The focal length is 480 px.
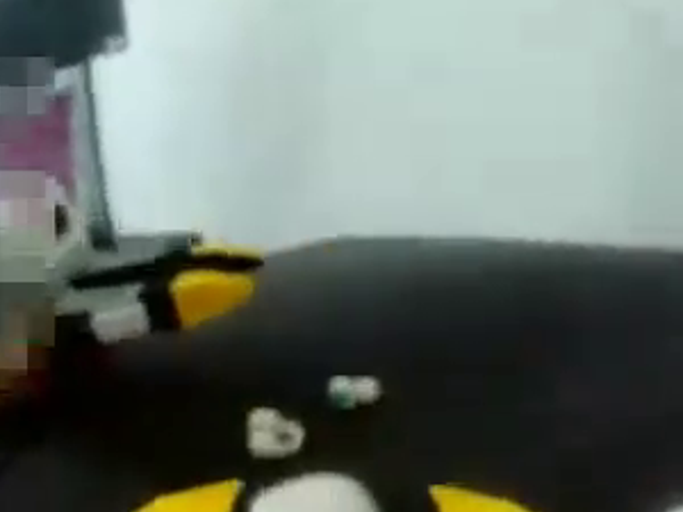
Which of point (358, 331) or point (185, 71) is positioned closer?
point (358, 331)

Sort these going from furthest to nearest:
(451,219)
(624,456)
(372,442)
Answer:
(451,219), (372,442), (624,456)

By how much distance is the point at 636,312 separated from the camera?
317 millimetres

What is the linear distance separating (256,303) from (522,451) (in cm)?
38.0

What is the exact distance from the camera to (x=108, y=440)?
257 mm

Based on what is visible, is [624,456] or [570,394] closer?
[624,456]

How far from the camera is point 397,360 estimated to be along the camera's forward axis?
321 millimetres

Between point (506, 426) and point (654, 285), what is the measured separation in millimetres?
252

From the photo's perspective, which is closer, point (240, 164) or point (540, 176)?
point (540, 176)

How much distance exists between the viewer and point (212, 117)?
1180 mm

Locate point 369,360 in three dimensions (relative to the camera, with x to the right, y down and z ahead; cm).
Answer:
(2.0, 7.3, 32.9)

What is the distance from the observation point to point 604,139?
0.53 m

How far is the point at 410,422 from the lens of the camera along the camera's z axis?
9.48 inches

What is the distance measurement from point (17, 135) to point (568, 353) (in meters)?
0.85

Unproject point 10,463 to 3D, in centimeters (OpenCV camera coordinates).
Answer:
(-20.9, 12.9, 23.0)

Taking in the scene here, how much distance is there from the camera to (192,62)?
1202 millimetres

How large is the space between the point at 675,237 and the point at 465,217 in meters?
0.32

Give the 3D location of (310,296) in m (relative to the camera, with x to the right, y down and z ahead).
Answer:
(-0.034, 0.045, 0.525)

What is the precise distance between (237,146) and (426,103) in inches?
21.93

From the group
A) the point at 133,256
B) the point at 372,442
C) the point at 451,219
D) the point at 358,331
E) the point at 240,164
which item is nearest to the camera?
the point at 372,442

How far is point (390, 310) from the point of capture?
43.2cm

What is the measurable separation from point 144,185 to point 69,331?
149.6cm

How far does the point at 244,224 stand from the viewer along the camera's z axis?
46.48 inches
